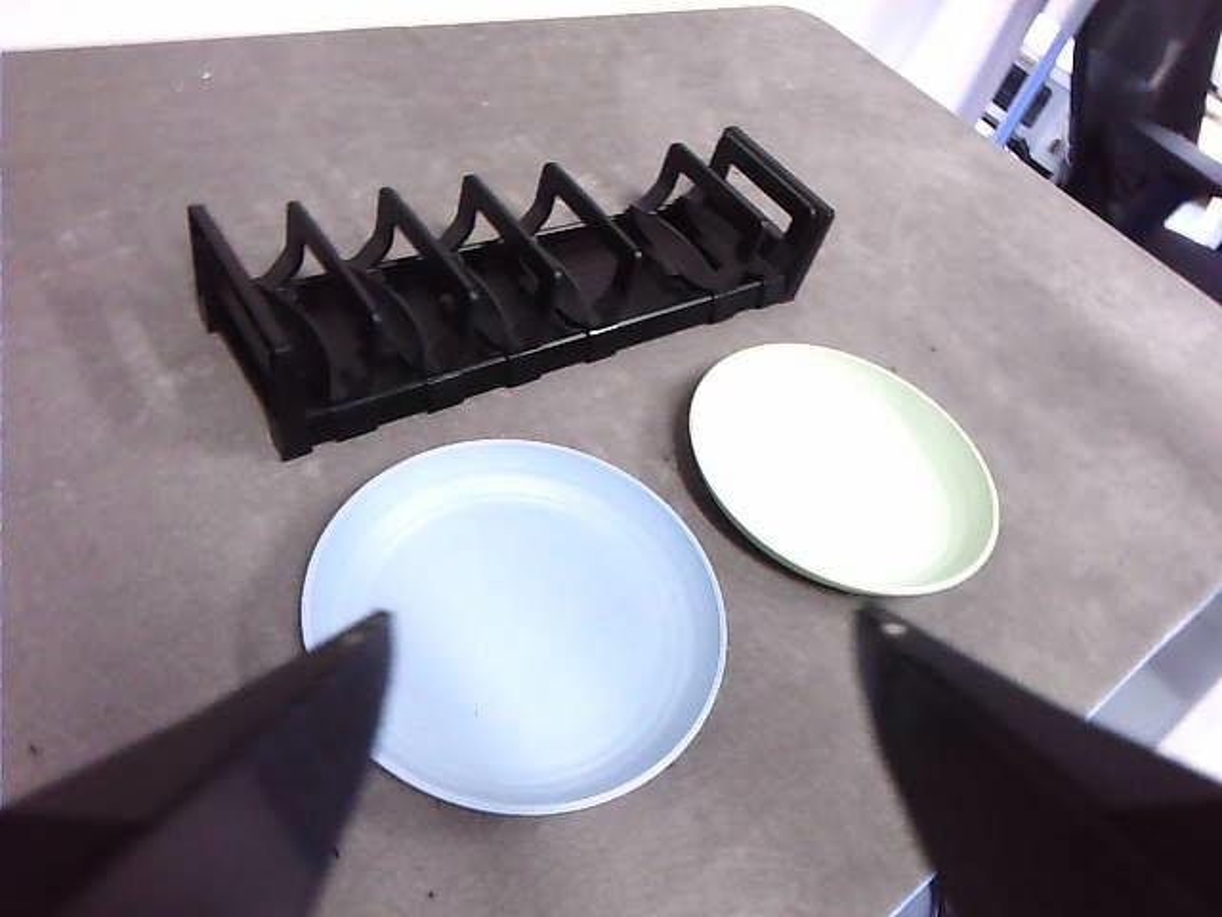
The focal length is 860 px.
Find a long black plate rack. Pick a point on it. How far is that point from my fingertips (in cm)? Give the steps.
Where the fingertips would meet: at (625, 634), depth ≈ 13.3 cm
Long black plate rack: at (358, 344), depth ≈ 49.3 cm
Ahead = object depth - fingertip depth = 49.3 - 13.3 = 36.0 cm
Right of the fingertips ≈ -15.2 cm
Down from the fingertips ≈ -9.2 cm
Total distance = √(ahead² + right² + down²) = √(36.0² + (-15.2)² + (-9.2)²) = 40.1 cm
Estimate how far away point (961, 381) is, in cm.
66.1
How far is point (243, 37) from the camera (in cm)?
71.9
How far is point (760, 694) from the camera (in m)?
0.440
